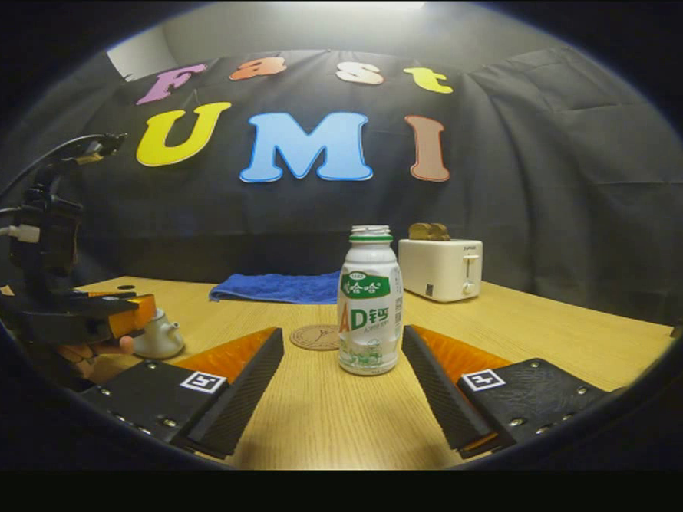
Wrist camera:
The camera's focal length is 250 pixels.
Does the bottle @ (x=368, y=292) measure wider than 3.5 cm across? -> Yes
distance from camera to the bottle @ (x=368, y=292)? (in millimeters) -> Approx. 217 mm
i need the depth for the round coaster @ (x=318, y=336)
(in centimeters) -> Approx. 32.7 cm
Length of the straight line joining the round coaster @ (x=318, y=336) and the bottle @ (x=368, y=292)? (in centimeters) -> Approx. 14.9 cm
